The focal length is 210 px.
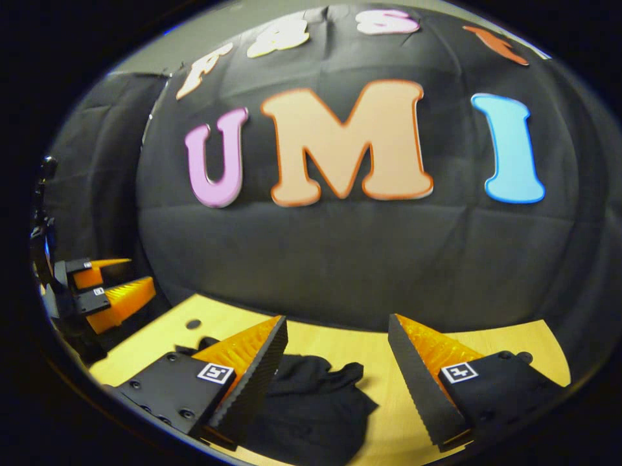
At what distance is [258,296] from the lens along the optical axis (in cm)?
58.2

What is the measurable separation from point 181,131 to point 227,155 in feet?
0.830

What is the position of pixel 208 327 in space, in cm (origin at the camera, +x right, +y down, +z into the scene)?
(-29.1, 28.0, 47.9)

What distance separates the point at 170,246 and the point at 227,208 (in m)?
0.360

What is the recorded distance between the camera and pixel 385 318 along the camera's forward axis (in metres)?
0.468

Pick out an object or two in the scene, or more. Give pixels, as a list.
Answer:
- black garment [308, 404]
- yellow wooden table [373, 346]

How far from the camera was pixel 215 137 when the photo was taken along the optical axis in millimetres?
479

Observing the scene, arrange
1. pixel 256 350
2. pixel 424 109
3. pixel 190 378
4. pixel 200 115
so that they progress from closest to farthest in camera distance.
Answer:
pixel 190 378, pixel 256 350, pixel 424 109, pixel 200 115

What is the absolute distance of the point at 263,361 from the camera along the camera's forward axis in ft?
0.289

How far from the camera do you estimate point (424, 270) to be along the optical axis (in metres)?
0.402

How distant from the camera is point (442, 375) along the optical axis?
0.182ft

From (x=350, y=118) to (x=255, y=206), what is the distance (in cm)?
30.4

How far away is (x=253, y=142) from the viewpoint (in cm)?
44.6

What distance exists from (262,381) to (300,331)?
1.460 feet

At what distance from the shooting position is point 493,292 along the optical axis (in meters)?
0.353

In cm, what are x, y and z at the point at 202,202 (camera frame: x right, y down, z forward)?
(-31.4, -10.7, 55.6)

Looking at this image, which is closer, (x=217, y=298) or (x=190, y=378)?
(x=190, y=378)
